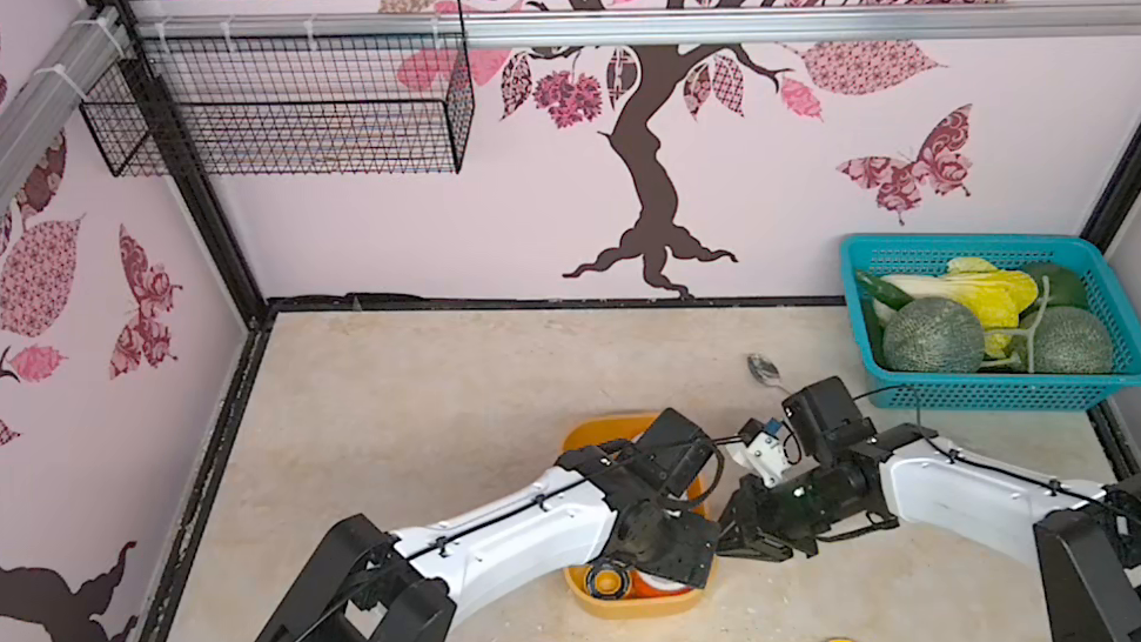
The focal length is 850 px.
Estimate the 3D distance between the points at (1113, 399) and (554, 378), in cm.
77.1
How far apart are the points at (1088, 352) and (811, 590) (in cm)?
45.1
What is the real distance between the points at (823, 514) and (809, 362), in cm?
39.5
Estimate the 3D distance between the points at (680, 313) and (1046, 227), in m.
0.52
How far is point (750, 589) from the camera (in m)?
0.95
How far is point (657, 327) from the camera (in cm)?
122.1
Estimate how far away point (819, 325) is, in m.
1.22
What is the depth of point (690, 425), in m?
0.73
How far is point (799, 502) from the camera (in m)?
0.82
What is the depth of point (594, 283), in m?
1.25
